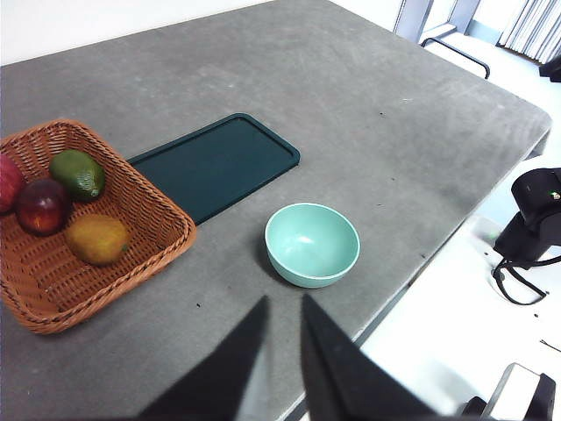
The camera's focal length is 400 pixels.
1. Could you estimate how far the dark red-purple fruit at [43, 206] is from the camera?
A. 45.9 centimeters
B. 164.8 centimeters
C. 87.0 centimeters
A
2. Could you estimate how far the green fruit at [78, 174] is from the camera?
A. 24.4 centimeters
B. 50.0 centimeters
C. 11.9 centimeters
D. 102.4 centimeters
B
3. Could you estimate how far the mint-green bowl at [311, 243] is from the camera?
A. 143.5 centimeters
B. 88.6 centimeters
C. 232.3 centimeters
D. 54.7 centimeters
D
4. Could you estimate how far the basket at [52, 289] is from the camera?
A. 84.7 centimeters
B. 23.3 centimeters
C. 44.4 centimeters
C
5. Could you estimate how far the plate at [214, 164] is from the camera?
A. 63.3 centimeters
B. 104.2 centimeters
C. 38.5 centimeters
A
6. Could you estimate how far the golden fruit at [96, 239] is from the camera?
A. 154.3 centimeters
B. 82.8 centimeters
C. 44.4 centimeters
C
